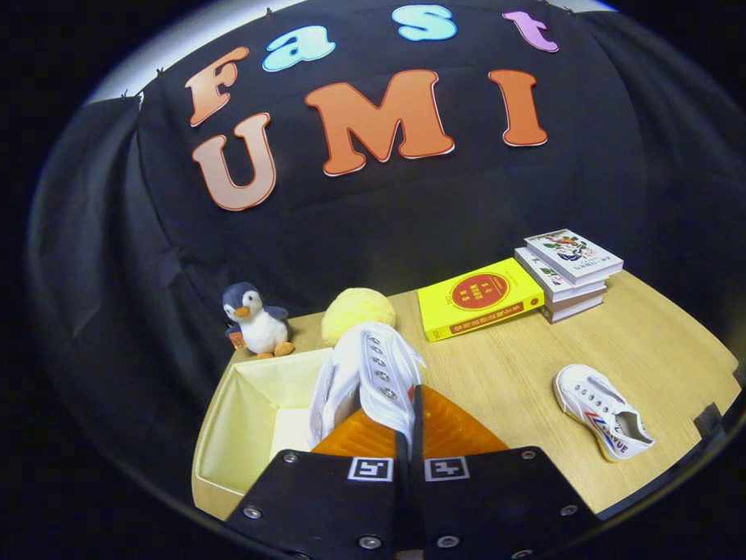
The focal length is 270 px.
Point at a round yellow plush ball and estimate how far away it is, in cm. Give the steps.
Position in the image: (357, 310)
Edges: (321, 323), (390, 302)
Span in the image = sqrt((390 - 321)^2 + (323 - 302)^2) = 72 px
True span: about 15.1 cm
Depth = focal length * true span / span in the image = 270 * 15.1 / 72 = 56.6 cm
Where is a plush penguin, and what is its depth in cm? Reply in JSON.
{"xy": [256, 319], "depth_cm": 57.4}
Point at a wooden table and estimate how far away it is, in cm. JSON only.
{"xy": [498, 372], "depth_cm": 43.4}
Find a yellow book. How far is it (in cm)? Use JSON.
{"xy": [480, 297], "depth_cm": 56.1}
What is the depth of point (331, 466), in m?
0.061
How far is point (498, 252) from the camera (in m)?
0.801
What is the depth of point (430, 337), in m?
0.544
